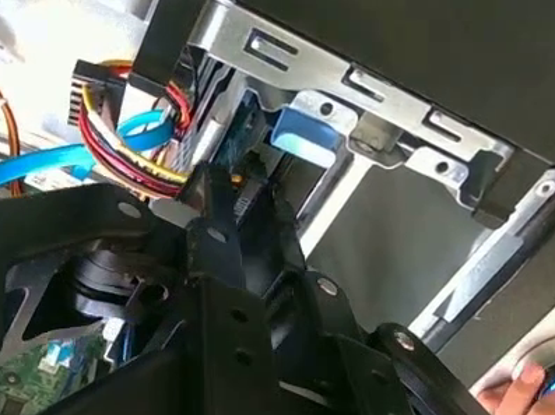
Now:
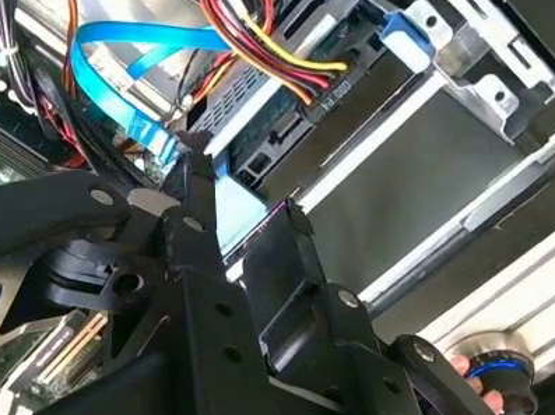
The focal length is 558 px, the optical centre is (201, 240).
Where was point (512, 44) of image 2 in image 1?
[428, 119]
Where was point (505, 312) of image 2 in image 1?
out of view
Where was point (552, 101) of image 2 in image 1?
[504, 167]
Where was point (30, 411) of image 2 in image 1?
out of view
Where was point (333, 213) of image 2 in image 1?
[330, 268]
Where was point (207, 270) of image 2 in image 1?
on the gripper
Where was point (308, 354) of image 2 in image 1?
on the gripper
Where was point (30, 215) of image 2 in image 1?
on the gripper
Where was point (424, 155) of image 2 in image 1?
[408, 200]
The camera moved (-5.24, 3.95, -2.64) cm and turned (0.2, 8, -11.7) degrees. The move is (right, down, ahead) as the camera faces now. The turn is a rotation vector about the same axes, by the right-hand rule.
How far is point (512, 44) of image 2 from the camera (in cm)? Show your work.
Same point in image 1: (428, 119)
Lens distortion: small
Corrected for the turn = (428, 119) rotated by (-0.2, -8, 11.7) degrees = (360, 165)
Parallax in x = 360 − 512 = -152 px
Pixels from centre = 360 − 201 = 159 px
Depth = (focal length × move right − pixels from centre × move ahead) ÷ parallax = (558 × (-5.24) − 159 × (-2.64)) ÷ (-152) = (-2923.92 − (-419.76)) ÷ (-152) = -2504.16 ÷ (-152) = 16.5 cm
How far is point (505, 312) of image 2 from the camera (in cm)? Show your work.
Same point in image 1: out of view, so can't triangulate
Estimated depth ≈ 43.6 cm
